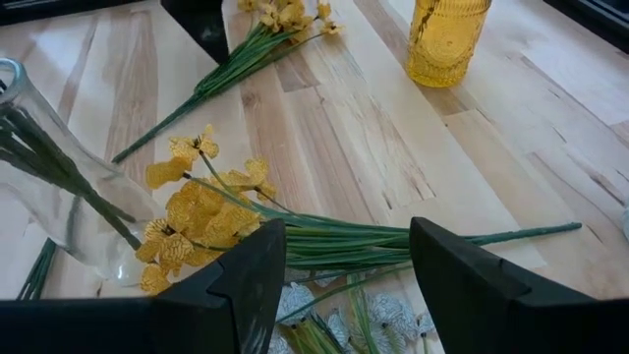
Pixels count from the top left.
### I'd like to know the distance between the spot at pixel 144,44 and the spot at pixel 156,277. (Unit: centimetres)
37.0 cm

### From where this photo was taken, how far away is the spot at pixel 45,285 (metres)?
0.228 m

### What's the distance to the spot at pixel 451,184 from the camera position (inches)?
10.2 in

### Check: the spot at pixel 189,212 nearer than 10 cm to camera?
no

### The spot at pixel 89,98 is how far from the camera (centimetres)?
35.8 cm

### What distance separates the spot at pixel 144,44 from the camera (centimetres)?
42.4 cm

